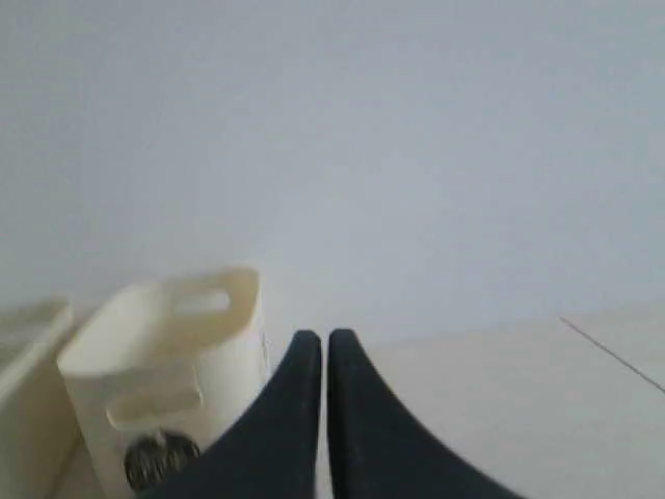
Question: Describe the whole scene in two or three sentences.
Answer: Two cream-coloured open bins stand side by side at the left, one of them cut off by the edge of the photo, and the fuller one has handle openings and a dark round patch on its front. The rest of the pale surface looks mostly empty apart from a thin dark line at the right, and a plain bluish-grey wall fills the background. Two dark gripper fingers reach up from the bottom edge, and the image is rather blurry.

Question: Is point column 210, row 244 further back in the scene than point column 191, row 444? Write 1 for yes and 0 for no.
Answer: 1

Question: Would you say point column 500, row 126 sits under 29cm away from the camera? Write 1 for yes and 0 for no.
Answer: 0

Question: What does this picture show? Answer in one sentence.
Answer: It shows two cream-coloured bins on the left of a pale surface in front of a plain wall, with dark gripper fingers at the bottom of the view.

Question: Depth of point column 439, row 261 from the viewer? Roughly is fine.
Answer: ~70cm

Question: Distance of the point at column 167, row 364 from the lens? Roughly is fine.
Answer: ~43cm

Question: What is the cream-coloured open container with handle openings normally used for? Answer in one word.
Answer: Storage

